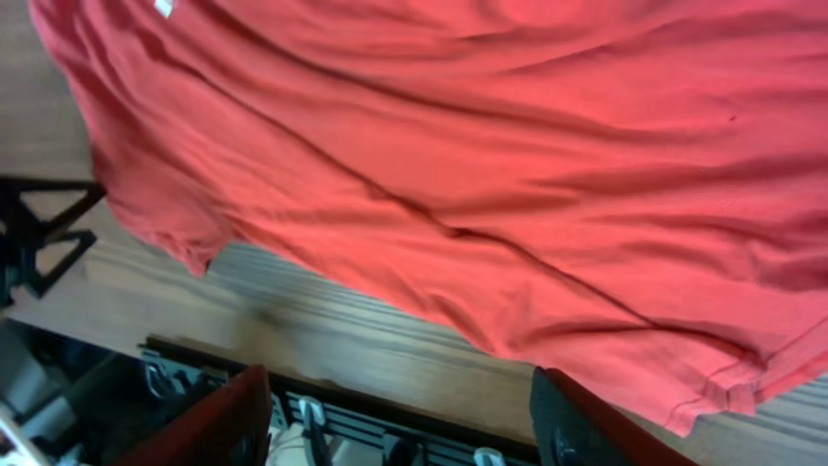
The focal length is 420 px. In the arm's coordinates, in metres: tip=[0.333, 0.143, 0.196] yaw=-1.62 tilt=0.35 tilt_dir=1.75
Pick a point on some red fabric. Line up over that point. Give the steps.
Red fabric: at (533, 163)
Going straight down, the gripper lands at: (521, 137)
Error right in the picture ≈ 0.009 m
Error up in the picture ≈ -0.017 m
Picture right, in the arm's axes = (cos(yaw), sin(yaw)) = (cos(-1.62), sin(-1.62)) = (-0.049, -0.999)
Picture up, in the arm's axes = (-sin(yaw), cos(yaw)) = (0.999, -0.049)
Move = error right × picture right + error up × picture up = 0.009 × (-0.049, -0.999) + (-0.017) × (0.999, -0.049) = (-0.017, -0.008) m
Goal = tip + move = (0.333, 0.143) + (-0.017, -0.008) = (0.316, 0.135) m
Distance to move = √((-0.017)² + (-0.008)²) = 0.019 m
Lined up before moving (within 0.02 m)? 0.019 < 0.02, so yes
